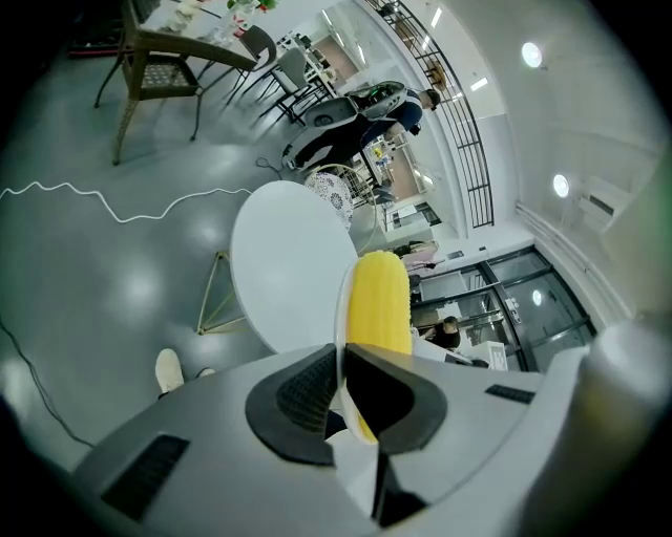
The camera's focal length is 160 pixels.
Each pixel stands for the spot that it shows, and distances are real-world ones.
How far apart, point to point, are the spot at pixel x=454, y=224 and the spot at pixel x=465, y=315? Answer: 3136 mm.
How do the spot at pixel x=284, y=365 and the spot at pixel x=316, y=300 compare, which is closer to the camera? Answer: The spot at pixel x=284, y=365.
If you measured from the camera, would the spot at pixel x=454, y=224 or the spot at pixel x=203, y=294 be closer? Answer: The spot at pixel x=203, y=294.
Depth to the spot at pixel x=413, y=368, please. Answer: 65 mm.
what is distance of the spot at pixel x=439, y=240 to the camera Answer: 4895 mm.
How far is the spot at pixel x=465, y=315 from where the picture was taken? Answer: 3262 mm.
